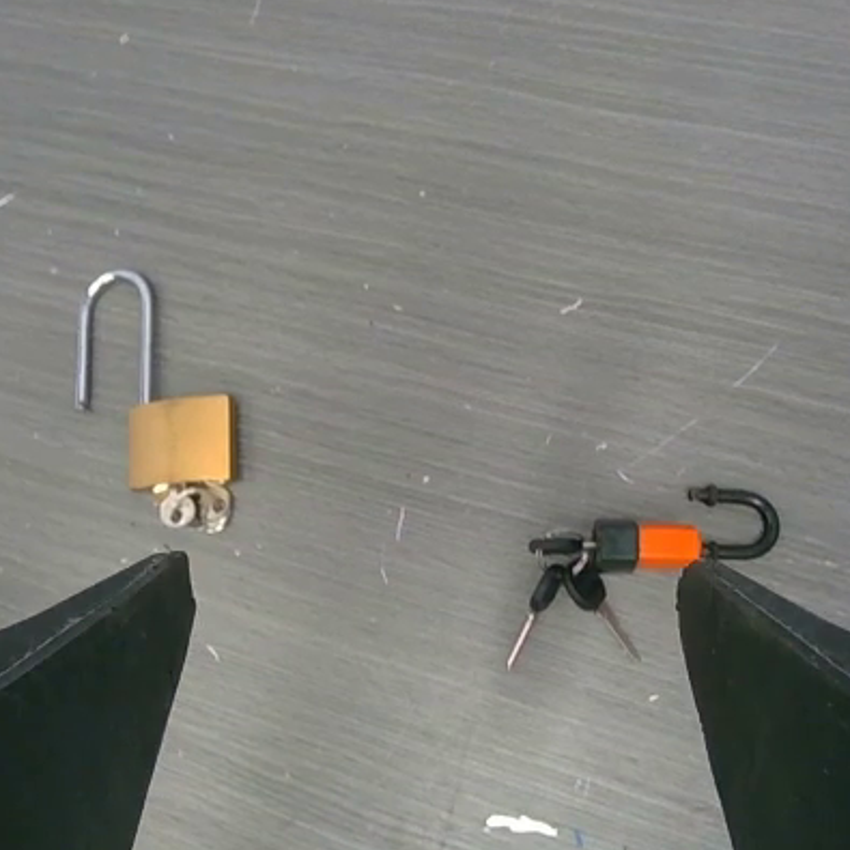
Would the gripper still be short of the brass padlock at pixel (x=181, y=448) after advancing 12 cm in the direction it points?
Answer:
yes
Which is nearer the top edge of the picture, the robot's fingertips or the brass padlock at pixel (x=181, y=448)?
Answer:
the brass padlock at pixel (x=181, y=448)
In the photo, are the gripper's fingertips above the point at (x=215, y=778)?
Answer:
yes
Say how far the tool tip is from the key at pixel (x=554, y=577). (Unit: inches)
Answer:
9.5 in
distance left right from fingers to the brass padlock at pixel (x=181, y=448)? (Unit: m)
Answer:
left: 0.131 m
